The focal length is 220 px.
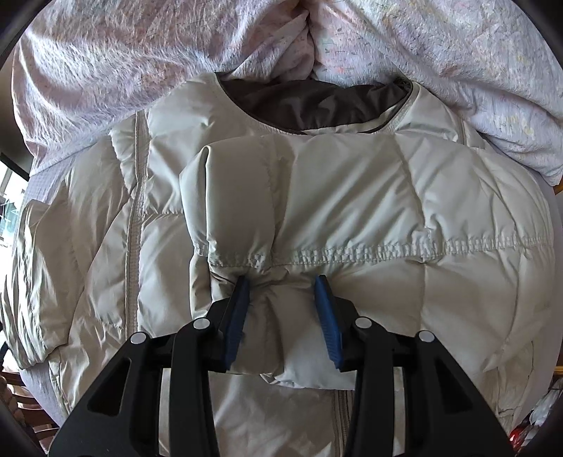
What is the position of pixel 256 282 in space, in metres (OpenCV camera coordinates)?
(-0.012, 0.027, 0.110)

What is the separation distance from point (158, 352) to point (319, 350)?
71 millimetres

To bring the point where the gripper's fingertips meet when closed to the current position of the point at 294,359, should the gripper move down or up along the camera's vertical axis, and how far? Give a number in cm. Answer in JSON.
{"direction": "down", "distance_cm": 2.6}

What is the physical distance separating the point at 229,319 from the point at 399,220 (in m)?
0.099

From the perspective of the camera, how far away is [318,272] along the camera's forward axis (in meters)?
0.109

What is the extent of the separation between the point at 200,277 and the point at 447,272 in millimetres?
136

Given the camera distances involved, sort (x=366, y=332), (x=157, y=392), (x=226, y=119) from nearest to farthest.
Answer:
(x=157, y=392)
(x=366, y=332)
(x=226, y=119)

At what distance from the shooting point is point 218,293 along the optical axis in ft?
0.343

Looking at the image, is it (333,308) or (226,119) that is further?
(226,119)

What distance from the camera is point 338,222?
11.3cm

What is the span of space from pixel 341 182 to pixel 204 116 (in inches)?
4.38

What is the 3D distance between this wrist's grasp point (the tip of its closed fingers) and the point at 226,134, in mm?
109

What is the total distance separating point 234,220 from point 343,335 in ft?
0.248

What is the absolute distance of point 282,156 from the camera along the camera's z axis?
0.124 m

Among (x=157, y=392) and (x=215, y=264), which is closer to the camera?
(x=157, y=392)

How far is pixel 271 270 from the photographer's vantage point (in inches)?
4.35

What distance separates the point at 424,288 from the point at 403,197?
5.3cm

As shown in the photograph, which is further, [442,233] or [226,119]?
[226,119]

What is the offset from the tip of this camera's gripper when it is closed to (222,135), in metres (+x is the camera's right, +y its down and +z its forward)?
(-0.041, -0.101, 0.008)

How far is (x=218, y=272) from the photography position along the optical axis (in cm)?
10.9

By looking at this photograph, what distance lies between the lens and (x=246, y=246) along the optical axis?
0.112 metres

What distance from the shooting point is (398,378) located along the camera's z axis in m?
0.075

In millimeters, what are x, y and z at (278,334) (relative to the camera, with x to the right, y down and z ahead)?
(-1, 53, 100)

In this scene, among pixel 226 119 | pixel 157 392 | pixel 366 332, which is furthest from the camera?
pixel 226 119

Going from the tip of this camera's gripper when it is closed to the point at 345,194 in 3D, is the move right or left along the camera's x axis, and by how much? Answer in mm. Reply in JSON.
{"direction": "right", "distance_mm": 35}

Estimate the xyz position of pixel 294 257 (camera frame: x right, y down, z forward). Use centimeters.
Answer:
(0.7, 1.4, 11.2)

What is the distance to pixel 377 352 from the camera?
60 mm
